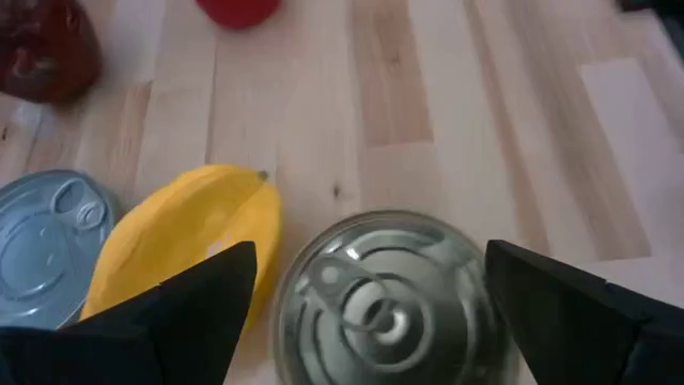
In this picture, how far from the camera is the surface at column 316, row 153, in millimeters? 198 mm.
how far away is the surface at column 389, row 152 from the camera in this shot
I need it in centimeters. 19.3 cm.
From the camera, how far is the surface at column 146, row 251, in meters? 0.127 m.
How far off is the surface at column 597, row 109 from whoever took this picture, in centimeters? 18.8 cm.
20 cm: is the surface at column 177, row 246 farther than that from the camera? No.
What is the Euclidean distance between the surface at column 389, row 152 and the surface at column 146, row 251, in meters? 0.126 m.
